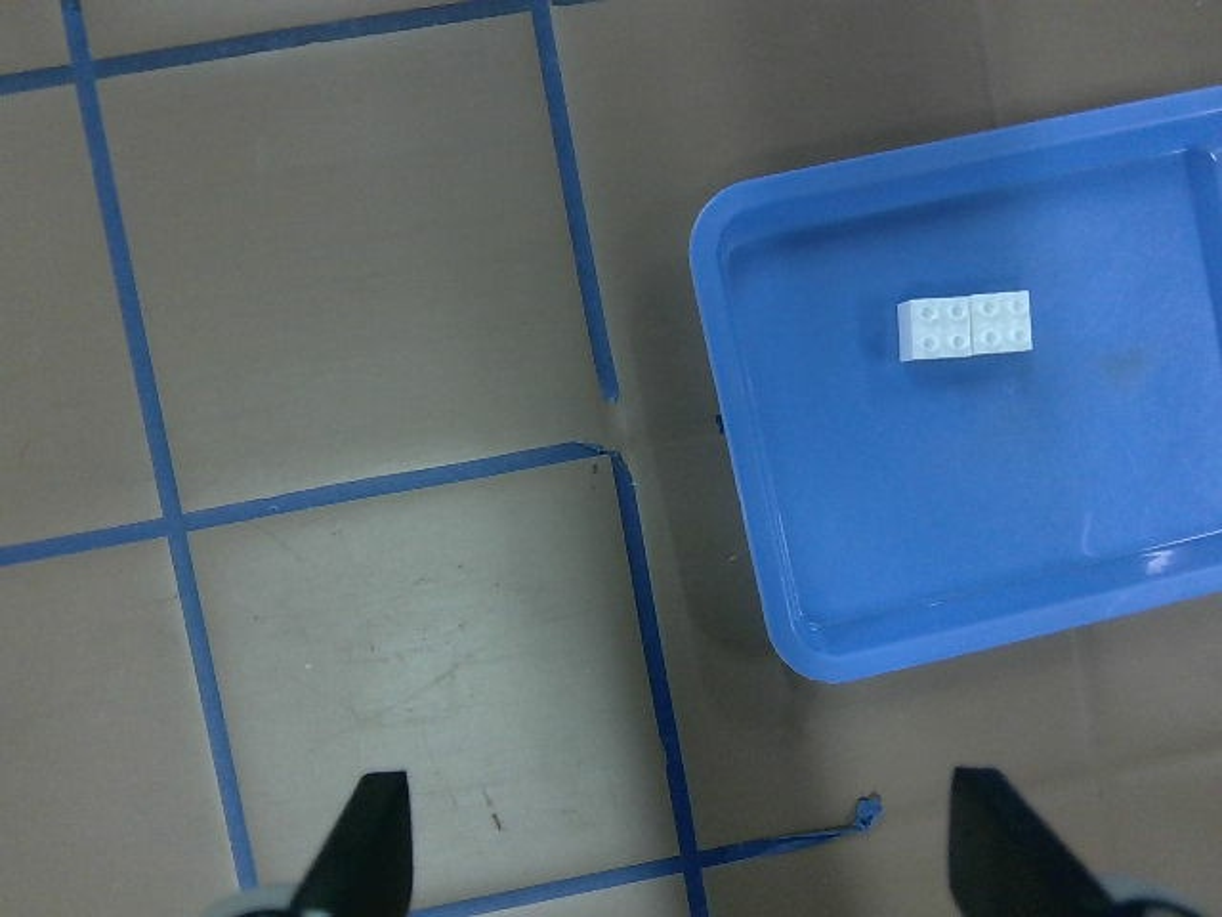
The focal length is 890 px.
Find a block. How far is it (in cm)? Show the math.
Pixel: (936, 325)
Opposite edges: (900, 330), (971, 326)
Size in pixels = √((971 - 900)² + (330 - 326)²) = 71 px
Physical size ≈ 3.7 cm
Depth = focal length × physical size / size in pixels = 890 × 3.7 / 71 = 46.4 cm
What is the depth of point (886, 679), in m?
0.500
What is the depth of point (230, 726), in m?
0.479
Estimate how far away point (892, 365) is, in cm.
49.1
